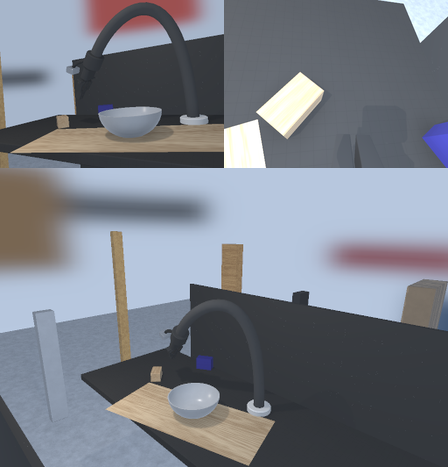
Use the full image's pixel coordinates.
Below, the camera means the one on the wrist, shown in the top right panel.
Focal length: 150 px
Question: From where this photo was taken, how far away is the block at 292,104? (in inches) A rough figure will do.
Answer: 7in

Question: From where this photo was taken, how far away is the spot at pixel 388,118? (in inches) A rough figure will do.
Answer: 9in

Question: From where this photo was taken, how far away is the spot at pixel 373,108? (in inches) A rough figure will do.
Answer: 9in

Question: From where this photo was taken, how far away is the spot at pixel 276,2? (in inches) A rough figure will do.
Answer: 12in

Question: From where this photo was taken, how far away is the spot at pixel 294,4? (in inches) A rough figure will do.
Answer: 12in

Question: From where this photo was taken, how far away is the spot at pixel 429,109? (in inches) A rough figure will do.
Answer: 10in

